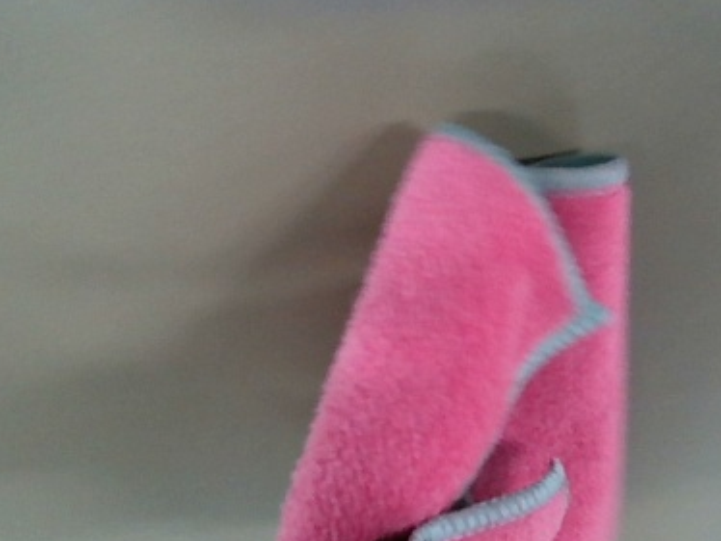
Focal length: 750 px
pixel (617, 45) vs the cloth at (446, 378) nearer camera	cloth at (446, 378)
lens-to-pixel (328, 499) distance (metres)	0.146
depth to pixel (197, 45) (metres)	0.177
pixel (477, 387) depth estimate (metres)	0.157
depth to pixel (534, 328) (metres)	0.166
